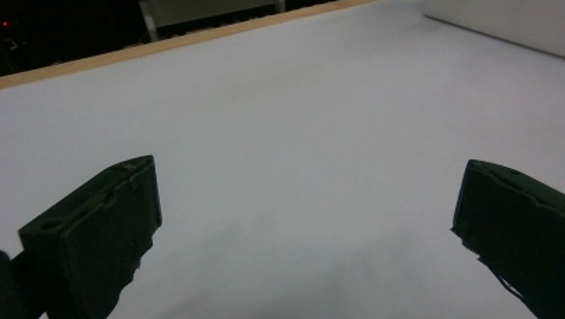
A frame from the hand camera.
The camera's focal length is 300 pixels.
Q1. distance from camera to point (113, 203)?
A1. 67 mm

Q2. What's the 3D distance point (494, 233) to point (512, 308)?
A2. 98 mm

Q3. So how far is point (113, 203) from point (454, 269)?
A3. 163 mm

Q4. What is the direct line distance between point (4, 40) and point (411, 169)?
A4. 1908 mm

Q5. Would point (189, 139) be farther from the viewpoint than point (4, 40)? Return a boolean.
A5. False

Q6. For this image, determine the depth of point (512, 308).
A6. 143 mm

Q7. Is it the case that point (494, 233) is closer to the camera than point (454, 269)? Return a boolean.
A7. True

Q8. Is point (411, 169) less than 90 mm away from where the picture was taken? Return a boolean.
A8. False

